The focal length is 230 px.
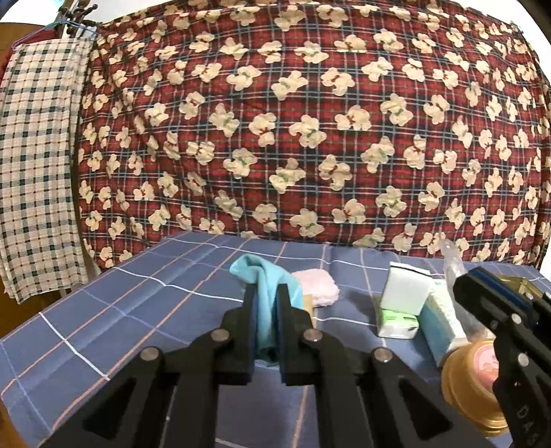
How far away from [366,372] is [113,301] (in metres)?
0.330

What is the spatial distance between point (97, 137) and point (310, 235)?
2.492 feet

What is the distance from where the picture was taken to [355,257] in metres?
0.461

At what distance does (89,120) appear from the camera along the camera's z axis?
1.780ft

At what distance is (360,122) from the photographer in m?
0.420

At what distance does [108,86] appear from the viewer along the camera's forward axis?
1.702ft

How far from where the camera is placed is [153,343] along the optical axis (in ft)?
0.647

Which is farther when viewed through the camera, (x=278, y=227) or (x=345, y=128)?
(x=278, y=227)

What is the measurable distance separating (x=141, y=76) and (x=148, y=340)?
2.222ft

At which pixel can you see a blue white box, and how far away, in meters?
[444,324], 0.180 meters

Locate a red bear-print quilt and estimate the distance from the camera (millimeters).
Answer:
[310,128], 442 millimeters

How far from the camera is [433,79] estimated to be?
35.2cm

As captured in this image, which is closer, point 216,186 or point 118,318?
point 118,318

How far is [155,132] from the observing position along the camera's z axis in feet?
1.651

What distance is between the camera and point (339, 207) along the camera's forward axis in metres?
0.485

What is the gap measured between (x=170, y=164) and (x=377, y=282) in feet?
1.814

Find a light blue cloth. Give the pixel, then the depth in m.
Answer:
(267, 277), 0.117 m

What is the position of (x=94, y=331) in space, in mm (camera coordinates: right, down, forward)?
(-216, 127, 185)

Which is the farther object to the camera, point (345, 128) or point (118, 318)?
point (345, 128)

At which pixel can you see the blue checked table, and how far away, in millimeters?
[124,314], 231 millimeters

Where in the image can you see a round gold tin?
(470, 384)

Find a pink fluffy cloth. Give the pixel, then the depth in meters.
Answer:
(317, 284), 0.297 meters

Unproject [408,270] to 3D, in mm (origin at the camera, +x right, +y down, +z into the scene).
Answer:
(158, 52, 231)
